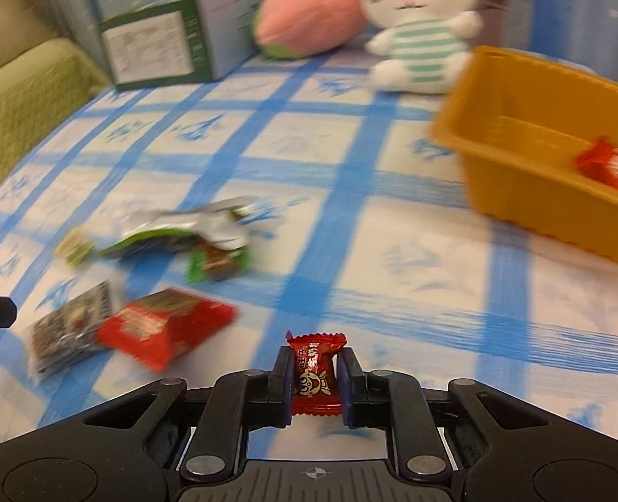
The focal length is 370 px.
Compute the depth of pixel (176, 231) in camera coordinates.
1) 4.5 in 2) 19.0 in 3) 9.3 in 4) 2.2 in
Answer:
3) 9.3 in
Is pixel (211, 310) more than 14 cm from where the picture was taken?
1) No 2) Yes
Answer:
2) Yes
